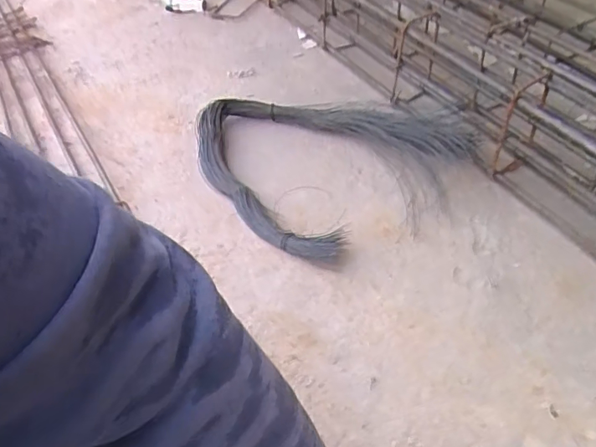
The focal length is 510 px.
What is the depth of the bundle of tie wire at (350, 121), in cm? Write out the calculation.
Edge pixels: (197, 143), (473, 155)
Real span ≈ 43.2 cm
Apparent span = sqrt((473 - 197)^2 + (155 - 143)^2) = 276 px
Depth = focal length * real span / apparent span = 510 * 43.2 / 276 = 79.8 cm
